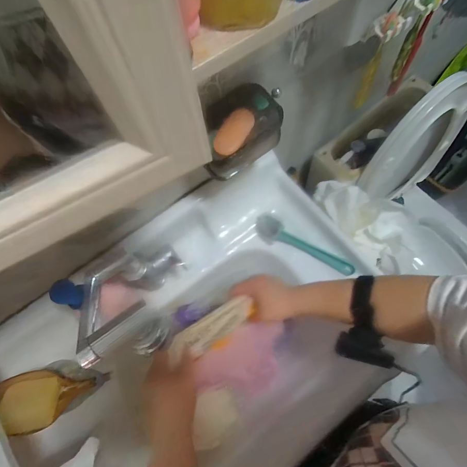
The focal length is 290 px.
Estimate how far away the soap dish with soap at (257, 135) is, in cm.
43.5
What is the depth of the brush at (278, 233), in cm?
57.8
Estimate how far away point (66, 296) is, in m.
0.390
